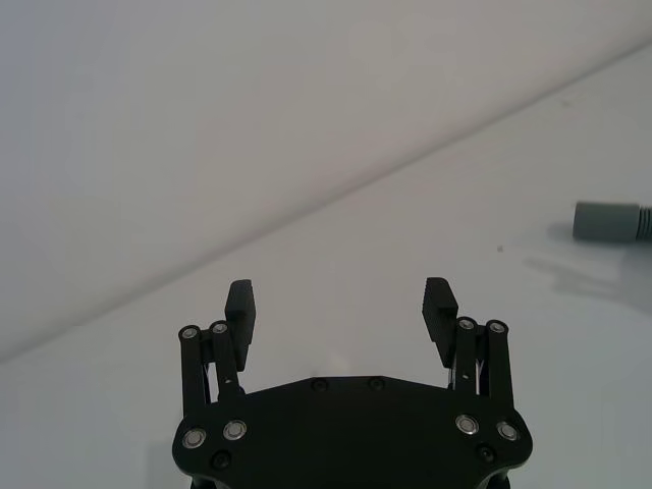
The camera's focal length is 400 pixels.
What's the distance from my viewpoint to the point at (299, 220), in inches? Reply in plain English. Relative to the camera, the point at (299, 220) sits at a depth of 15.9in.
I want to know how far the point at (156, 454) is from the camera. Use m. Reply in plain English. The distance from the camera to the point at (156, 454) is 0.245m.
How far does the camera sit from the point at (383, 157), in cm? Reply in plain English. Relative to the camera, the point at (383, 157) sits at a depth of 46.7cm.
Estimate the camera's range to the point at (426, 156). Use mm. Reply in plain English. Along the camera's viewing axis, the point at (426, 156) is 471mm out.
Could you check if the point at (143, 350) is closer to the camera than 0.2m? No.
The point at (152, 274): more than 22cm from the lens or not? Yes.
